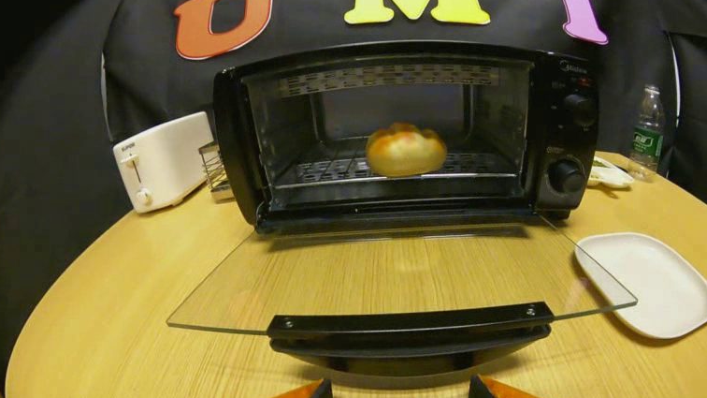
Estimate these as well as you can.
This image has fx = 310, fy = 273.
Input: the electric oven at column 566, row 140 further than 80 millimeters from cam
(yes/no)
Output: yes
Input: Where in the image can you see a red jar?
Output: I don't see the red jar anywhere in the frame.
